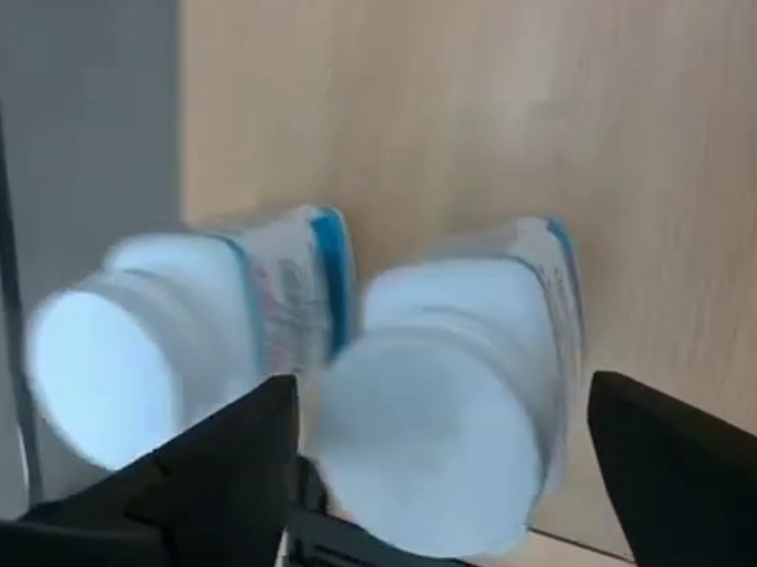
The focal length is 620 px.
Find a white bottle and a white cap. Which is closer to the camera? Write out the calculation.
White bottle: pixel (210, 311), depth ≈ 12.7 cm
White cap: pixel (400, 440), depth ≈ 9.7 cm
Depths: 9.7 < 12.7
Closer to the camera: white cap
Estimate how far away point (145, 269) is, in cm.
12.9
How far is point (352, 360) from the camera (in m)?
0.10
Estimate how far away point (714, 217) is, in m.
0.15
